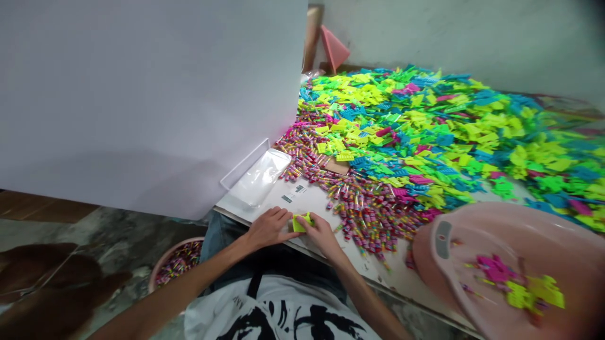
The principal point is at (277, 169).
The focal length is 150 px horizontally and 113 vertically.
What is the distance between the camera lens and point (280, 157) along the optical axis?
1.661 ft

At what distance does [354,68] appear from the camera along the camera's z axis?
2.886 feet

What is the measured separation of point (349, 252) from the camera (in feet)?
1.21

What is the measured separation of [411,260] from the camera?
0.35 meters

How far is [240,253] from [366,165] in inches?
19.03

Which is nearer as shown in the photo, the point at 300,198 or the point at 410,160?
the point at 300,198

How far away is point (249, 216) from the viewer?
0.42 meters

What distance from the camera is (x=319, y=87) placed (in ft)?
2.40

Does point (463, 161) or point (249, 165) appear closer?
point (249, 165)

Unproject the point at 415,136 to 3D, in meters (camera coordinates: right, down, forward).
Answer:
(0.525, -0.165, 0.565)

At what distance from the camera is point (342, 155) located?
50.8 cm

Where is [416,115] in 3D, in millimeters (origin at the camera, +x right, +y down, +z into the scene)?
(552, -279, 590)

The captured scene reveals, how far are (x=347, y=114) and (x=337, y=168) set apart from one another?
354 millimetres

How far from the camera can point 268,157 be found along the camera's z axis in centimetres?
49.8

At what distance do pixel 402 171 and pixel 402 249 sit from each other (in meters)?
0.30

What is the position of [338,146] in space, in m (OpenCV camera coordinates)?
(0.222, -0.105, 0.537)

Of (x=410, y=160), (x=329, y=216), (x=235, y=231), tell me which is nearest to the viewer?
(x=329, y=216)

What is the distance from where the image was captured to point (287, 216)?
37.0 centimetres

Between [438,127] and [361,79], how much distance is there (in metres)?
0.42

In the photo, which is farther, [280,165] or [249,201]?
[280,165]

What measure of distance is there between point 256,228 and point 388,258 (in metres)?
0.34

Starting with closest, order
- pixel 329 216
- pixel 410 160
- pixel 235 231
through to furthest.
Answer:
1. pixel 329 216
2. pixel 235 231
3. pixel 410 160

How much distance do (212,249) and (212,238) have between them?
0.04 metres
